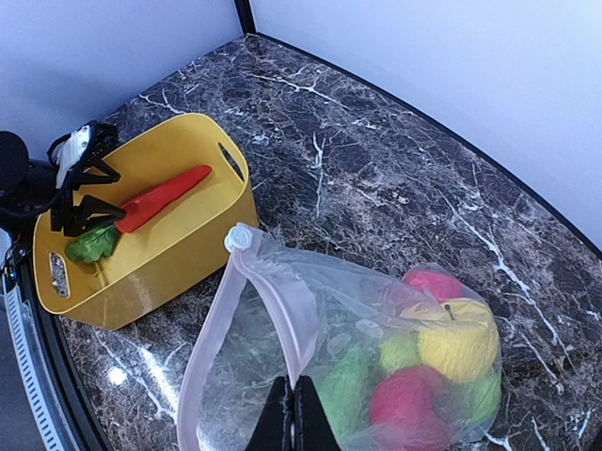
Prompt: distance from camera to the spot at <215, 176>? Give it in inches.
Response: 19.8 inches

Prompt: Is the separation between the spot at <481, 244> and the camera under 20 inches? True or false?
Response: true

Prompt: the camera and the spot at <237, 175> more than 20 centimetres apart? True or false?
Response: true

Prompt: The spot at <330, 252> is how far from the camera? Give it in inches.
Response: 16.5 inches

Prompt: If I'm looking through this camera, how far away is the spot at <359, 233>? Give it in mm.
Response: 427 millimetres

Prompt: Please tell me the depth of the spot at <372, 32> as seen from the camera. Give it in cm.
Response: 51.7 centimetres

